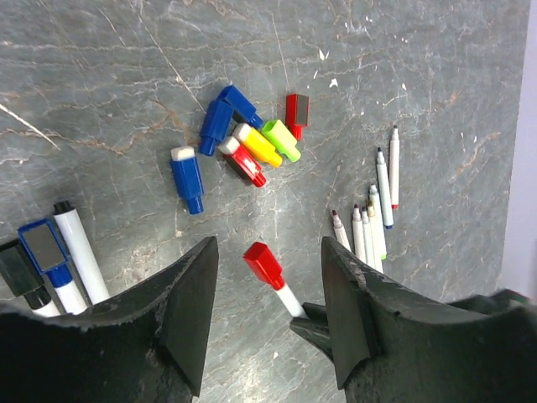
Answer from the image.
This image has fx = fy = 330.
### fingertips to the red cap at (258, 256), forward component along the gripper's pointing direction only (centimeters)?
1.4

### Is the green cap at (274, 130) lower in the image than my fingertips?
no

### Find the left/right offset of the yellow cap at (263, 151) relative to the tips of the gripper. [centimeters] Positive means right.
-0.4

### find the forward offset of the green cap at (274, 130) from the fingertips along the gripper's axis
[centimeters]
10.2

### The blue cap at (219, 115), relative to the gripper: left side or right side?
left

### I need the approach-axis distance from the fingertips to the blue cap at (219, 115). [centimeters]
8.7

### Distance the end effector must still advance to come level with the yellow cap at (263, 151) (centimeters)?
8.9

